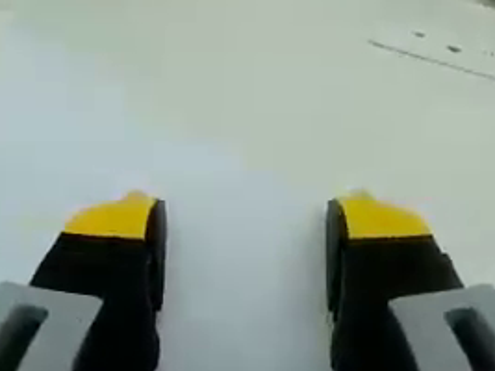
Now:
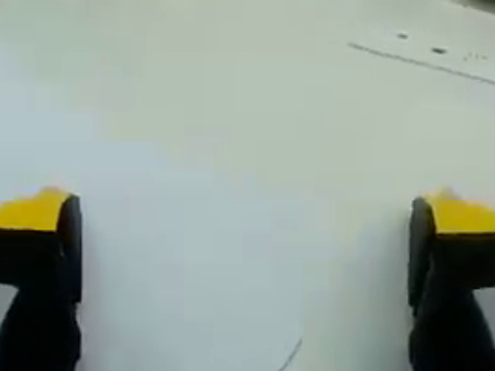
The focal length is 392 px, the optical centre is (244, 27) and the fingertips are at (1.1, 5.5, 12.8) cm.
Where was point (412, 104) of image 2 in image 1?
[429, 101]
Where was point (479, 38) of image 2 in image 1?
out of view
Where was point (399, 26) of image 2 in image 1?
[416, 25]
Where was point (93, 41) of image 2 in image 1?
[119, 37]
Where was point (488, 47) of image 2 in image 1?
out of view
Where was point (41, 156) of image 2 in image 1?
[72, 154]
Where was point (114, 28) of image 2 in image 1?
[138, 24]
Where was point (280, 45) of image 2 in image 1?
[304, 41]
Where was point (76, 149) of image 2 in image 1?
[105, 146]
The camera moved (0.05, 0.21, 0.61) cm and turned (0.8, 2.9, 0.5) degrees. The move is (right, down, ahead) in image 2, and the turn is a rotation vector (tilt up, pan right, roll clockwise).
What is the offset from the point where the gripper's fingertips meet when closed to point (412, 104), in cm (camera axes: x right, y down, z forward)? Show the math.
Match in image 1: (429, 101)
Lens distortion: too large to triangulate
Estimated depth: about 18.9 cm
Right of the camera: about 8.8 cm
Down from the camera: about 4.0 cm
Offset = (right, down, depth) - fingertips = (8.8, 4.0, 18.9) - (1.1, 5.5, 12.8) = (7.7, -1.5, 6.1) cm
Between the fingers? no
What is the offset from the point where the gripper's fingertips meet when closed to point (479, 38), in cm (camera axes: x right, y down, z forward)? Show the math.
Match in image 1: out of view, so can't triangulate
Estimated depth: about 28.3 cm
Right of the camera: about 19.5 cm
Down from the camera: about 0.9 cm
Offset = (right, down, depth) - fingertips = (19.5, 0.9, 28.3) - (1.1, 5.5, 12.8) = (18.4, -4.6, 15.5) cm
Between the fingers? no
